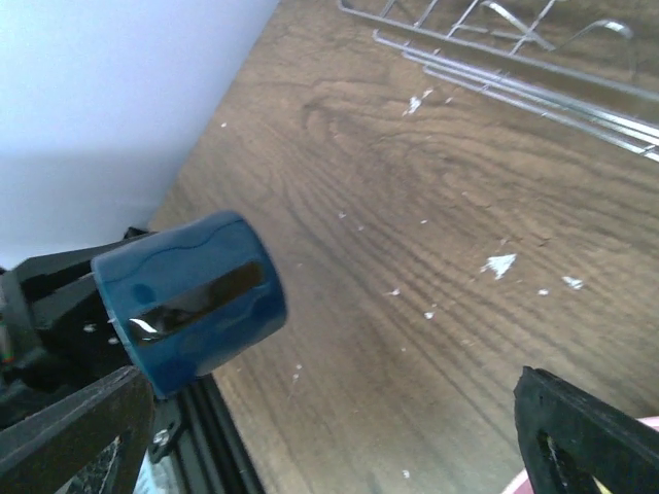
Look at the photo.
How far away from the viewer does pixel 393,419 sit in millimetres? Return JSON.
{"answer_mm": 272}
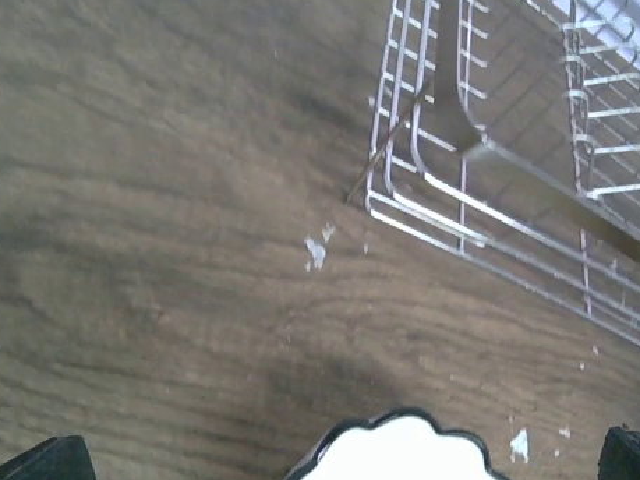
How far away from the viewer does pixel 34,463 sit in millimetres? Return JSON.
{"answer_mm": 79}
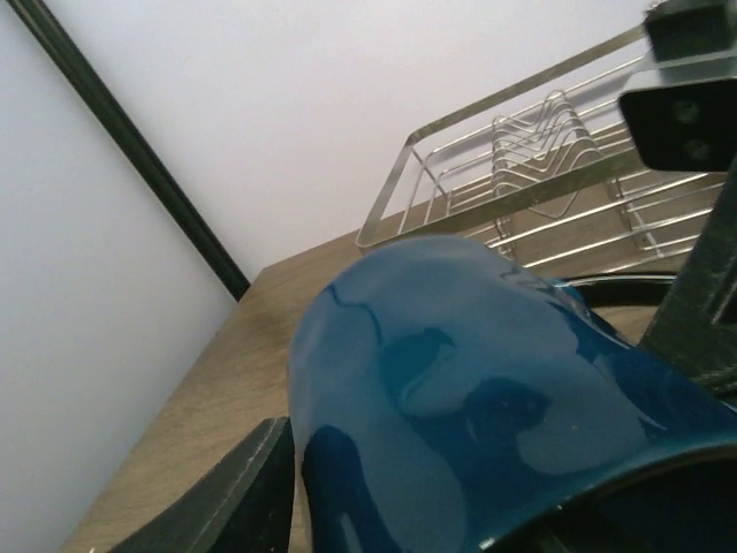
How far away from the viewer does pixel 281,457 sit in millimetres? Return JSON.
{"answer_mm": 87}
